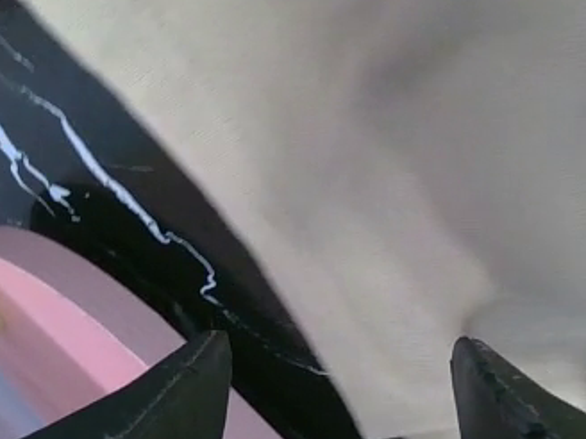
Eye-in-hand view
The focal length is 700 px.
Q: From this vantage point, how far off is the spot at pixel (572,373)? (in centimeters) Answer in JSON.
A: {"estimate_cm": 13.8}
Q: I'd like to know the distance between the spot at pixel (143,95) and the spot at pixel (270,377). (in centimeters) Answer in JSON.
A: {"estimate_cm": 10.9}
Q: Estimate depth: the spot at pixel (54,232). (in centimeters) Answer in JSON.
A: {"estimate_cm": 27.5}
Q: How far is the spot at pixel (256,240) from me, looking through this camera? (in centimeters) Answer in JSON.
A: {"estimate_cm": 18.6}
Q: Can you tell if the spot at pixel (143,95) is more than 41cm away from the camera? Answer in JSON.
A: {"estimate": false}
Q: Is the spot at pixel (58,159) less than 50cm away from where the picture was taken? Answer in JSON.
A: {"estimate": true}
